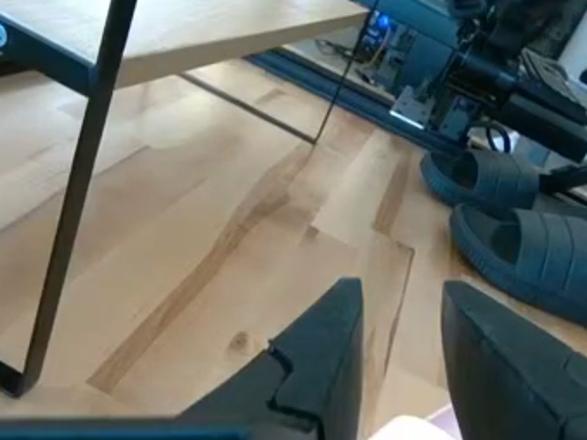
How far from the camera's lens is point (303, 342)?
78 millimetres

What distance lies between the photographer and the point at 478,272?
481mm

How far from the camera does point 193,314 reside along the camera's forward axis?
1.064 ft

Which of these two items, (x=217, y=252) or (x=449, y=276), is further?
(x=449, y=276)

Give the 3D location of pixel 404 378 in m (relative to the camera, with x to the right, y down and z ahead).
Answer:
(0.067, 0.096, 0.336)

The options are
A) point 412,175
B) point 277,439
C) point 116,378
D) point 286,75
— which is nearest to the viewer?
point 277,439

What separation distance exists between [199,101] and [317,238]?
22.0 cm

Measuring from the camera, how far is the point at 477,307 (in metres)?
0.089

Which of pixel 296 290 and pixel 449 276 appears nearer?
pixel 296 290

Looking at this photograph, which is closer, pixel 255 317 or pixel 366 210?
pixel 255 317

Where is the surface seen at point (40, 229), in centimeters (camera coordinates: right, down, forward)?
(-14.5, 0.5, 34.0)

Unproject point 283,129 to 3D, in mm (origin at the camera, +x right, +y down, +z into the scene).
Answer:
(-10, -95, 588)

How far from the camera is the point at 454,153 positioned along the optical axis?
27.63 inches

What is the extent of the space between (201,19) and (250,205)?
18.3 cm

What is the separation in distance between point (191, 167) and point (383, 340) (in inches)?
8.20

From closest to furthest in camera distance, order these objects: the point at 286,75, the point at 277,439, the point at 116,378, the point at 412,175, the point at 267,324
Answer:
the point at 277,439 → the point at 116,378 → the point at 267,324 → the point at 412,175 → the point at 286,75

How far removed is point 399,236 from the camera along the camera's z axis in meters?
0.483

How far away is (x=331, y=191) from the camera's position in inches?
20.08

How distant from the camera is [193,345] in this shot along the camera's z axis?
0.999 ft

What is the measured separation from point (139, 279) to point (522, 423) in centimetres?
29.0

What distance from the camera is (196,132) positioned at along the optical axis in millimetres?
511

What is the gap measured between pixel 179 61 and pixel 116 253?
152mm

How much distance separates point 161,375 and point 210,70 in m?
0.446
